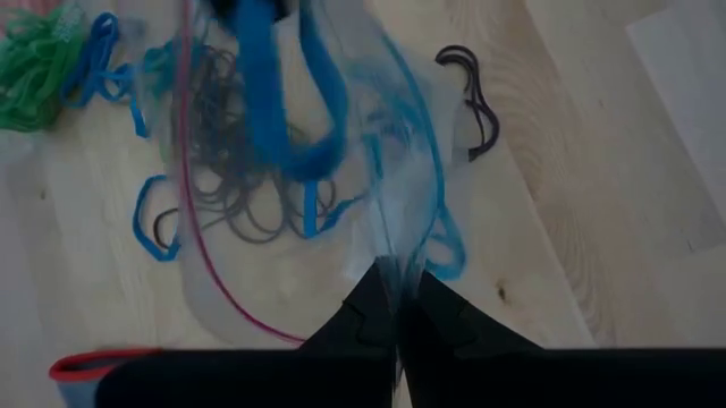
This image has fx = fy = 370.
is the point at (294, 56) behind the point at (530, 183) depth-wise
Answer in JSON. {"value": true}
How far is the point at (554, 18) away from the point at (553, 67) in m? Answer in JSON. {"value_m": 0.031}
What's the depth of the point at (554, 18) in this frame in m? Answer in JSON. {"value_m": 0.224}
